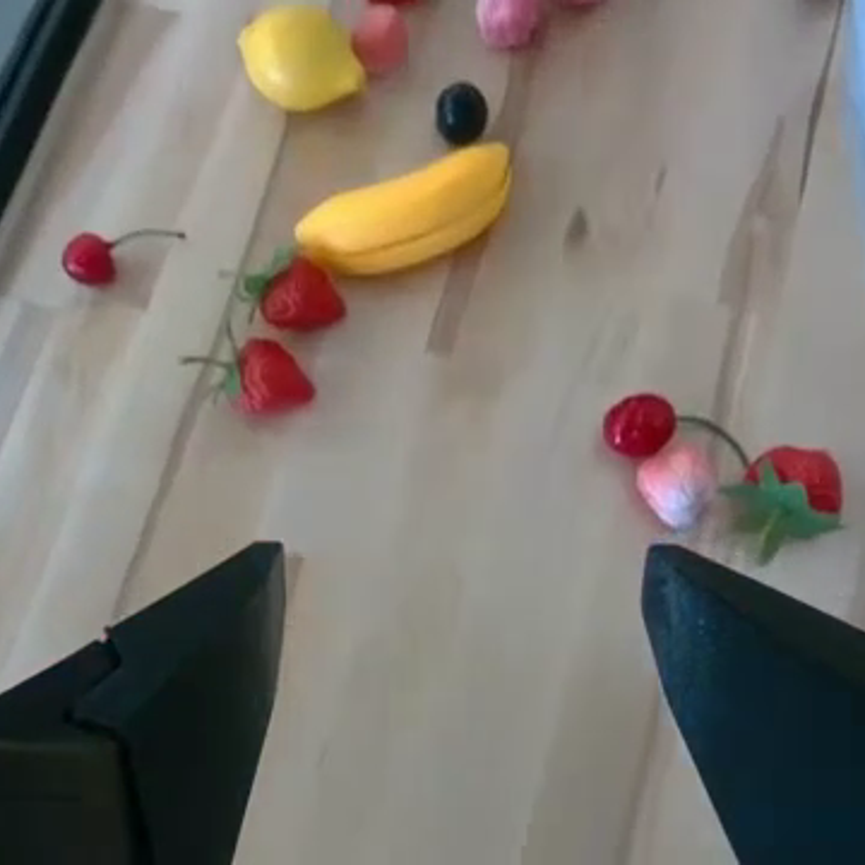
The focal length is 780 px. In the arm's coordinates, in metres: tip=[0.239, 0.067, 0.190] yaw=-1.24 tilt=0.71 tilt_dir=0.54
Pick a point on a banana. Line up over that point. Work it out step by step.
Banana: pixel (407, 210)
Where the gripper would land: (519, 663)
Gap right in the image ≈ -0.034 m
Gap up in the image ≈ 0.172 m
Image right, in the arm's axes = (cos(yaw), sin(yaw)) = (cos(-1.24), sin(-1.24)) = (0.325, -0.946)
Image up, in the arm's axes = (-sin(yaw), cos(yaw)) = (0.946, 0.325)
Move = gap right × image right + gap up × image up = -0.034 × (0.325, -0.946) + 0.172 × (0.946, 0.325) = (0.152, 0.088) m
Target = tip + move = (0.239, 0.067) + (0.152, 0.088) = (0.391, 0.155) m
Distance to move = √(0.152² + 0.088²) = 0.176 m
Lined up before moving (within 0.02 m)? 0.176 ≥ 0.02, so no
